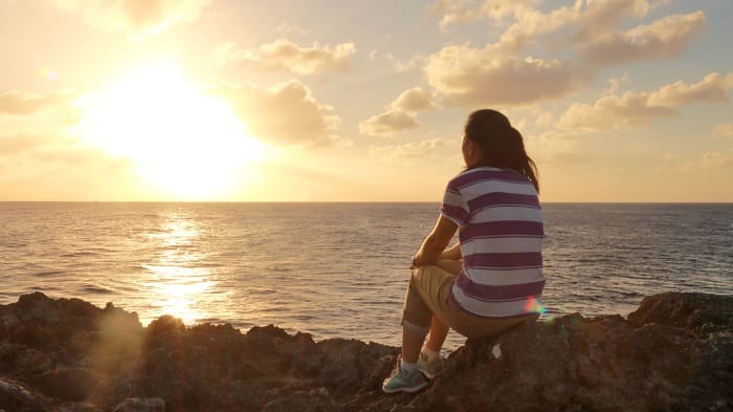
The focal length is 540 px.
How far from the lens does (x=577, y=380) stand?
14.4ft

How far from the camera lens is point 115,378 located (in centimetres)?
614

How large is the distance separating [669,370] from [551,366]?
0.92m

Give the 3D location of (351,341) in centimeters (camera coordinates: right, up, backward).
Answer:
(-21, -191, -756)

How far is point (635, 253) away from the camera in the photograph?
50.5 meters

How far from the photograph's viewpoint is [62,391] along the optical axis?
6074mm

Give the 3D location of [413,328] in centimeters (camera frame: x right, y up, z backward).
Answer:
(42, -111, -484)

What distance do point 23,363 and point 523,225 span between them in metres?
6.46

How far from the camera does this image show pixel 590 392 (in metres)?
4.30

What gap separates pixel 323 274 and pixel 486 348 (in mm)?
29951

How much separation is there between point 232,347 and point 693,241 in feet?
229

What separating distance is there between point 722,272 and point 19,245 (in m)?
59.3

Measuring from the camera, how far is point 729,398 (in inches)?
162

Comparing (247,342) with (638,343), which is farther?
(247,342)

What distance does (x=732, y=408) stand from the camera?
4055 mm

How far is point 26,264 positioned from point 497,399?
1565 inches

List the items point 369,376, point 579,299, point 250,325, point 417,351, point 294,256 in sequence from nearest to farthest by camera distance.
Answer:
point 417,351, point 369,376, point 250,325, point 579,299, point 294,256

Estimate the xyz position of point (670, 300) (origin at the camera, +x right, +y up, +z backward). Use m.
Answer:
(3.49, -1.08, -6.14)

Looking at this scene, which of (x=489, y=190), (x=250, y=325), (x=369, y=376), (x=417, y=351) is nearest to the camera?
(x=489, y=190)

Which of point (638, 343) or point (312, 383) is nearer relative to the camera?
point (638, 343)

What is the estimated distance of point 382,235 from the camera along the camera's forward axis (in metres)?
75.1

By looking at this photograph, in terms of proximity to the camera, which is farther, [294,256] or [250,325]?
[294,256]

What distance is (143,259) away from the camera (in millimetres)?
43281
